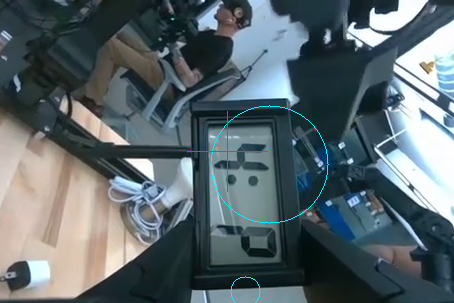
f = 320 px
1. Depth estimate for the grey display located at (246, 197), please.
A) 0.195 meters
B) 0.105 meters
B)
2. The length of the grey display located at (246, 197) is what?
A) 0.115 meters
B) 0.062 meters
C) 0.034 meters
B)
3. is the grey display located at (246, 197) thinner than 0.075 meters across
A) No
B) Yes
B)
